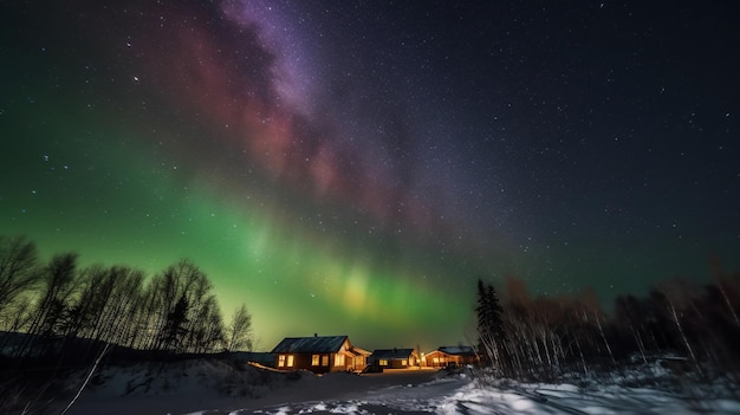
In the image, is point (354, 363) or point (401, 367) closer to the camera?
point (354, 363)

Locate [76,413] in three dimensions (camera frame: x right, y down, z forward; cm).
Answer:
(-1360, 952, 1423)

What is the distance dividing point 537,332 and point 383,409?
110ft

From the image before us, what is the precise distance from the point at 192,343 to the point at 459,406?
132 feet

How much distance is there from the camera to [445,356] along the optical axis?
78875 millimetres

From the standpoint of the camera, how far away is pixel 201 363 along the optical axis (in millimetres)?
26234

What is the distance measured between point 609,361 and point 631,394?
30.4 m

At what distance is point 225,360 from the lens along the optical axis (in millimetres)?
31453

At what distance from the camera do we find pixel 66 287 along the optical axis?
29.9 metres

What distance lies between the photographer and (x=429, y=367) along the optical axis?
253 ft

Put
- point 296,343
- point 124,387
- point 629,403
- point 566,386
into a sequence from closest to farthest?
point 629,403 < point 566,386 < point 124,387 < point 296,343

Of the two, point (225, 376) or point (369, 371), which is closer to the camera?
point (225, 376)

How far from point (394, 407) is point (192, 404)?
12.1 m

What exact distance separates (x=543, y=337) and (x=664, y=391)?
800 inches

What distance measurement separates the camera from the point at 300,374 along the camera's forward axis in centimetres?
3155

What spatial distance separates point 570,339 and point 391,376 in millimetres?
24569

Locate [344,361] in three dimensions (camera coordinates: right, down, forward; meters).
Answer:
(-4.26, 25.73, 51.47)

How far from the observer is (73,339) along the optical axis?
1229 inches

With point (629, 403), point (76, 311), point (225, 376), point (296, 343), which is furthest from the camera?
point (296, 343)

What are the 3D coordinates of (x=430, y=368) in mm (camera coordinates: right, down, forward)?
(14507, 38311, 73250)

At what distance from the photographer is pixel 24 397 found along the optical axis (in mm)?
15484

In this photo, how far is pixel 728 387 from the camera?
1176 cm

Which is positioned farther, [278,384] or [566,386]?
[278,384]
